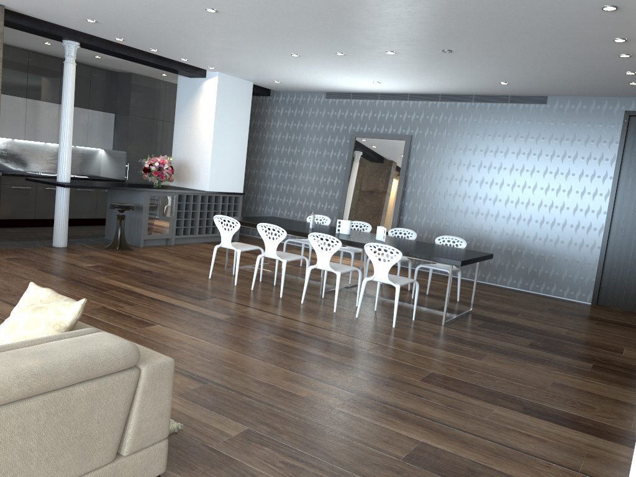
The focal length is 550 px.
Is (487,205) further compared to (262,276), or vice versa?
(487,205)

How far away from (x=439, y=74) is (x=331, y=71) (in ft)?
5.35

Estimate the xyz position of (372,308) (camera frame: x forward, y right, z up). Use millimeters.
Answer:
(6305, 629, -807)

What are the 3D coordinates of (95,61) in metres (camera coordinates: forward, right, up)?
(9.80, -3.96, 3.15)

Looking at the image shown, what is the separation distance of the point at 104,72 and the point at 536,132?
7.94 m

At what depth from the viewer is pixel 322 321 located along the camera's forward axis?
553 centimetres

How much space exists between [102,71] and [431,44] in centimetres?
713

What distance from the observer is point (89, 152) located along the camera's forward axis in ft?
36.2

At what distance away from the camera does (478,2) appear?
4.52 metres

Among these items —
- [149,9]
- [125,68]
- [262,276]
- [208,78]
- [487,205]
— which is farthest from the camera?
[125,68]

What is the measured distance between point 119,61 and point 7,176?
2.68 meters

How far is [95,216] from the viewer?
10.5m

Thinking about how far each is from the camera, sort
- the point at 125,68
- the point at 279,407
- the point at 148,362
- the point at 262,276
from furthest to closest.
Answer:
the point at 125,68 → the point at 262,276 → the point at 279,407 → the point at 148,362

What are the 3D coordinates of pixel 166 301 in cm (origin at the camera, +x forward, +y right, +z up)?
(563, -155, -64)

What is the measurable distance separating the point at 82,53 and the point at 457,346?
7.70 m

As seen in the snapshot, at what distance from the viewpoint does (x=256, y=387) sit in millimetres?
3702

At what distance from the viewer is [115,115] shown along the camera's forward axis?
36.0ft

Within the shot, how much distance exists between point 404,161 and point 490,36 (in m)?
4.10

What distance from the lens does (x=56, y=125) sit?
9984 mm

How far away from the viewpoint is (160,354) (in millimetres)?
2460

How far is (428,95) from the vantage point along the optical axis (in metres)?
9.33

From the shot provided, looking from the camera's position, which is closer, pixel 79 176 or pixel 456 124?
pixel 456 124

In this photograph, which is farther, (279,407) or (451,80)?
(451,80)
